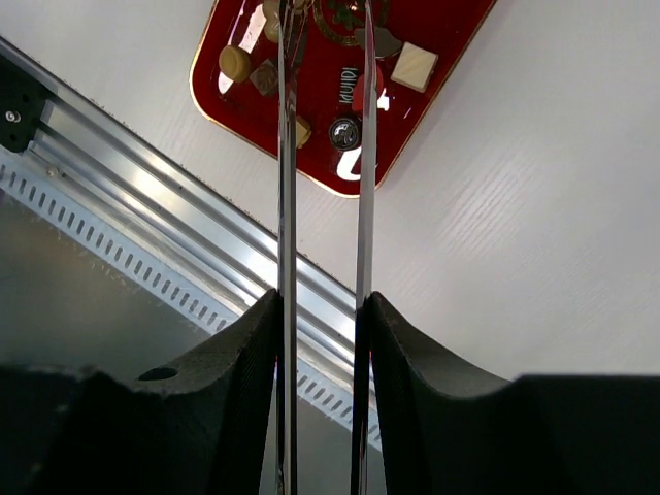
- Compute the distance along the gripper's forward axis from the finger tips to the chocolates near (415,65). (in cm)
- Something like 18.9 centimetres.
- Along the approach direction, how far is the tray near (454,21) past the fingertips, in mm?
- About 211 millimetres.
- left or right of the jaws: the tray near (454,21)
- Right, as far as I can tell.
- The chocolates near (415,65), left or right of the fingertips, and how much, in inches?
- Should be 2.3 inches right.
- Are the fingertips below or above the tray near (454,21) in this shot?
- The fingertips appear below the tray near (454,21) in the shot.
